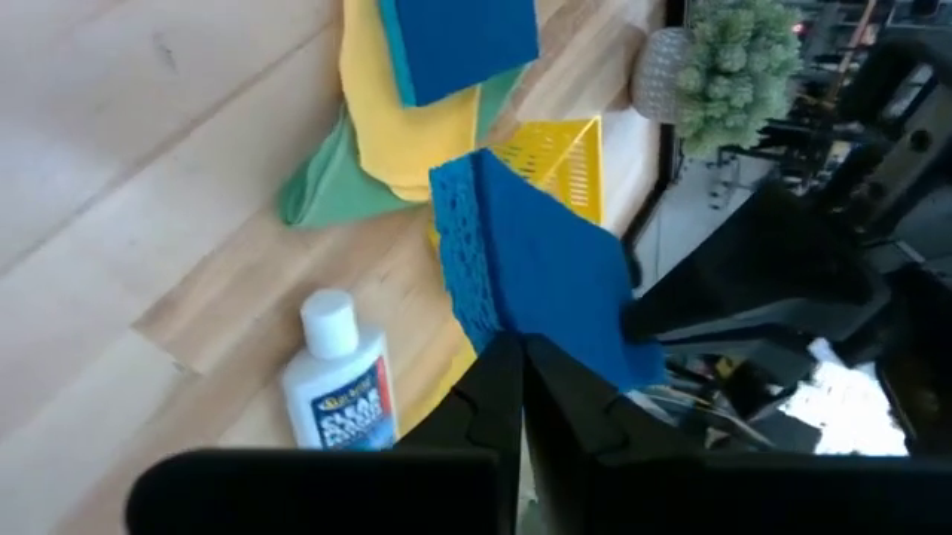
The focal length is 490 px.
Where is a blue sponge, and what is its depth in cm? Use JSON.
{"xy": [461, 39], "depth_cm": 25.4}
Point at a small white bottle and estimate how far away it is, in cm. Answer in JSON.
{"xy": [335, 379], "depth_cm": 25.4}
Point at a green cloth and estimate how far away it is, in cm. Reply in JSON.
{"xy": [332, 195], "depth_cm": 22.8}
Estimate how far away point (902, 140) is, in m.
0.150
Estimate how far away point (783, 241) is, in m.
0.179
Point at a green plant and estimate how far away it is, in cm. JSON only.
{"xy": [741, 64], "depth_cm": 42.2}
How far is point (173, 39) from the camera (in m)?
0.170
